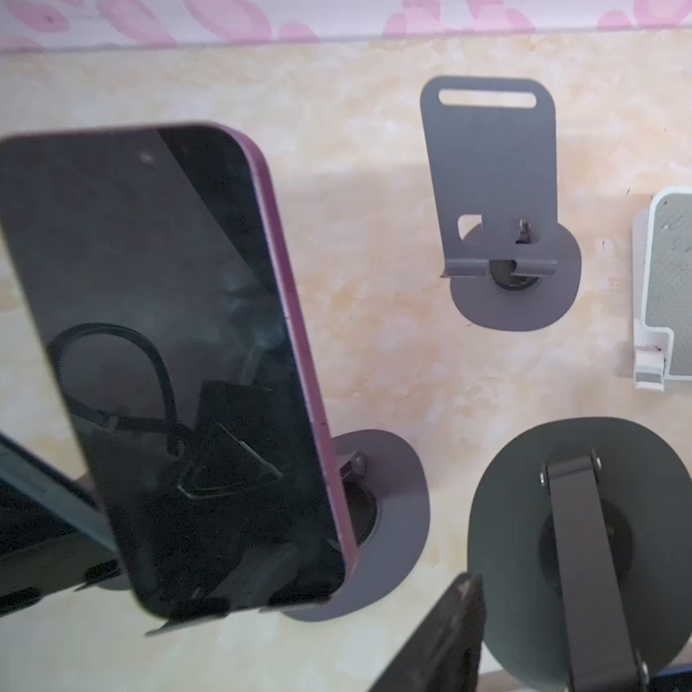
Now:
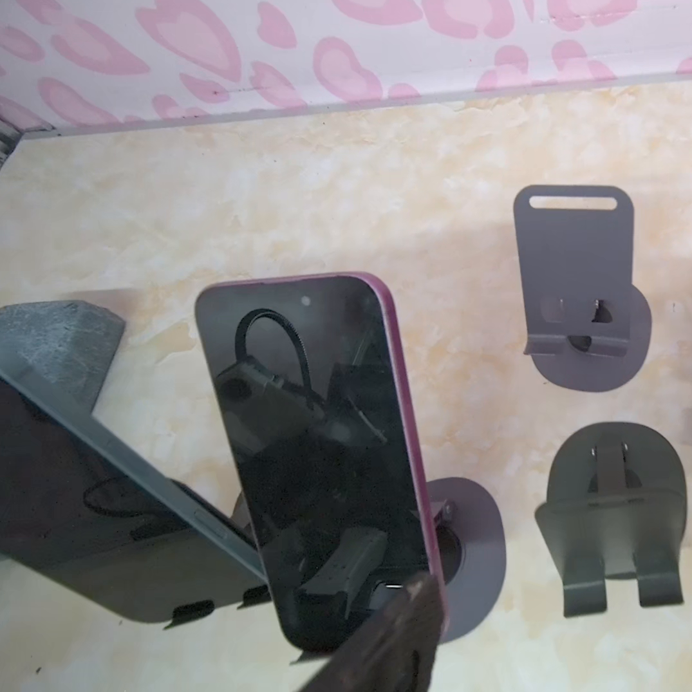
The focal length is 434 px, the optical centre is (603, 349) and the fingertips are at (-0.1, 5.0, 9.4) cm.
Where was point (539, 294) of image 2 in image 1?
[455, 210]
